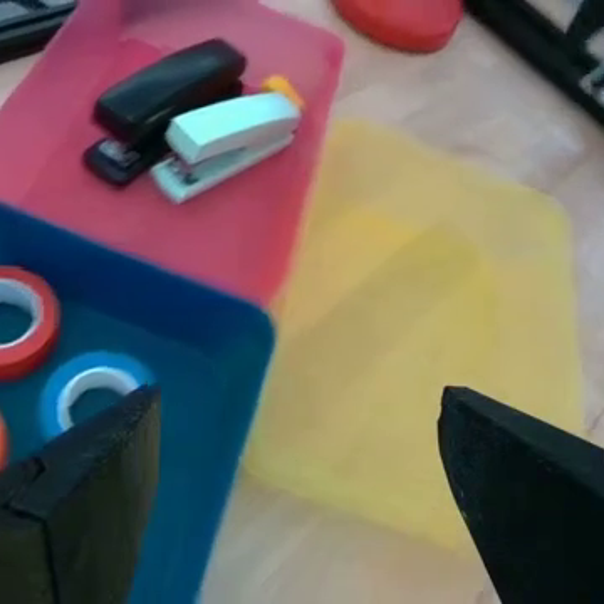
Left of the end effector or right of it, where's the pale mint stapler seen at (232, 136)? left
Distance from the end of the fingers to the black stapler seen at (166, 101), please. approx. 30.6 centimeters
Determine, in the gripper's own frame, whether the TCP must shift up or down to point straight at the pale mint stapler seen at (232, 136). up
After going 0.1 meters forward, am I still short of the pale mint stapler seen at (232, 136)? yes
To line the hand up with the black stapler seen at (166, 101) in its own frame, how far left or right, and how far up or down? left: 6.4 centimeters, up: 6.1 centimeters
